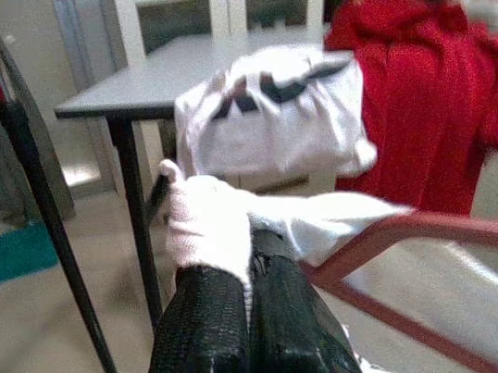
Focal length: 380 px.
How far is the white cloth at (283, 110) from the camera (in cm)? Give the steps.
Actual span ≈ 22.6 cm
Endpoints: (175, 110), (360, 110)
Span in pixels = 360 - 175 = 185 px
Distance = focal length · actual span / span in pixels = 380 · 22.6 / 185 = 46.4 cm
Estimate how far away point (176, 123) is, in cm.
50.0
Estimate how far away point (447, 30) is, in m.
0.487
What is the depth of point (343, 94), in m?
0.426
